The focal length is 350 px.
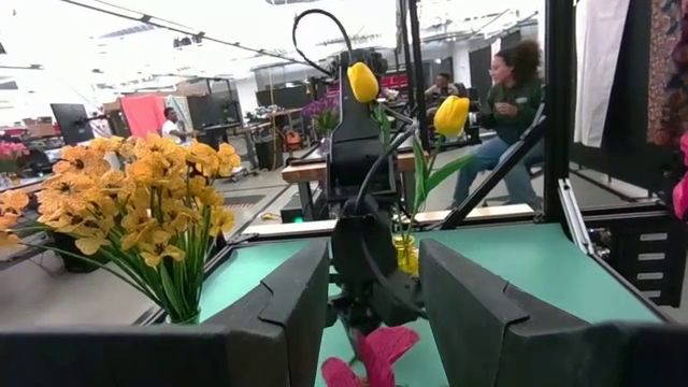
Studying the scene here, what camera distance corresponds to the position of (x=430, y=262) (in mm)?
92

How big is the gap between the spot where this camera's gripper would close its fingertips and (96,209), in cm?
28.6

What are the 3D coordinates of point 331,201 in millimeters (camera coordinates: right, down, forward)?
(-16, 5, 392)

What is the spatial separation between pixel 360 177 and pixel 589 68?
12.110 feet

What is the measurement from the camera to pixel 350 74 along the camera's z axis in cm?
43.6

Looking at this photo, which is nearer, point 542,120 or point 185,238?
point 185,238

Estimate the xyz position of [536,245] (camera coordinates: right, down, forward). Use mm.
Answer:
(367, 94, 666)

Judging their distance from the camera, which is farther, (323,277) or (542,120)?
(542,120)

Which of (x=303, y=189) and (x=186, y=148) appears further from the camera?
(x=303, y=189)

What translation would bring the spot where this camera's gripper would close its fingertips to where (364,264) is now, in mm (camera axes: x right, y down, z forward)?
(8, 47, 226)

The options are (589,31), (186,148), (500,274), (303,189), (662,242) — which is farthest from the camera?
(589,31)

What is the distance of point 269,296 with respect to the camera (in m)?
0.07

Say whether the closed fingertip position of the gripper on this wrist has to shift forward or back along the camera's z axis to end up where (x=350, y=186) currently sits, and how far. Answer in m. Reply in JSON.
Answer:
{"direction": "forward", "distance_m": 0.286}

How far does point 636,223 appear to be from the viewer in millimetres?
694

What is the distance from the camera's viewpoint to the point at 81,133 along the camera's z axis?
3565 millimetres

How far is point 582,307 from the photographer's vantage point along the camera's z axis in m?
0.48

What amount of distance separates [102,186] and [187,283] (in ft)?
0.42

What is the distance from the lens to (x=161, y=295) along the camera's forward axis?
13.57 inches

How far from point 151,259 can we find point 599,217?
0.81 m

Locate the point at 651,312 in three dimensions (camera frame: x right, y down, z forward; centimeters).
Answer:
(40.3, 15.2, 45.4)

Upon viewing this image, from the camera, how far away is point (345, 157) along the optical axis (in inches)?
15.51

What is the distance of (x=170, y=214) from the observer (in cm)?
30.7

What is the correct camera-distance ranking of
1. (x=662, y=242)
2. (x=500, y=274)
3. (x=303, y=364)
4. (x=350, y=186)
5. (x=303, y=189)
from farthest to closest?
(x=303, y=189) > (x=662, y=242) > (x=500, y=274) > (x=350, y=186) > (x=303, y=364)

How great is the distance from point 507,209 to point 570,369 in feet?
2.81

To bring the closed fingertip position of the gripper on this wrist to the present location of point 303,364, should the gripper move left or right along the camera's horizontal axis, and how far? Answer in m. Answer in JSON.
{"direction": "left", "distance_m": 0.019}

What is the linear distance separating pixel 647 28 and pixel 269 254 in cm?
339.0

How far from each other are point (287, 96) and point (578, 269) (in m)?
5.13
